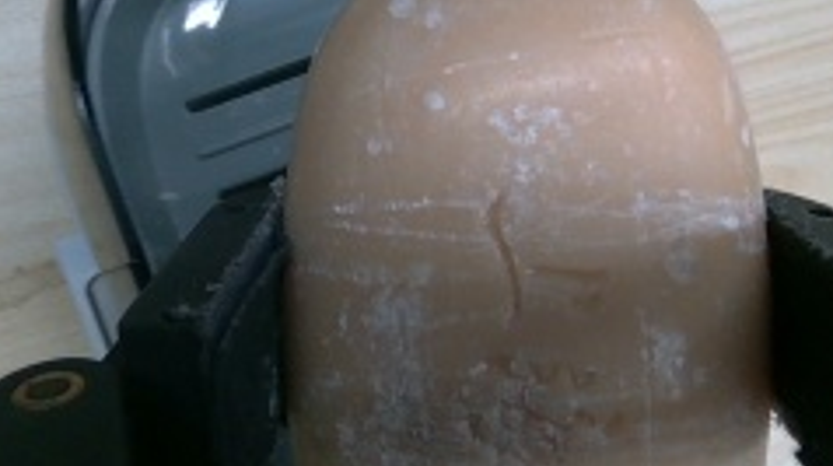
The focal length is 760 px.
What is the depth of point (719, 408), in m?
0.081
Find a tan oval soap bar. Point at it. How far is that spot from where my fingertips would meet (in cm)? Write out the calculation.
Where the fingertips would meet: pixel (520, 236), depth ≈ 11.2 cm
Tan oval soap bar: pixel (530, 404), depth ≈ 7.8 cm
Forward = object depth - fingertip depth = 7.8 - 11.2 = -3.4 cm
Right of the fingertips ≈ -0.2 cm
Down from the fingertips ≈ 1.5 cm
Distance = √(forward² + right² + down²) = √((-3.4)² + (-0.2)² + 1.5²) = 3.7 cm
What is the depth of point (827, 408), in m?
0.079
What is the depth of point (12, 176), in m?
0.142
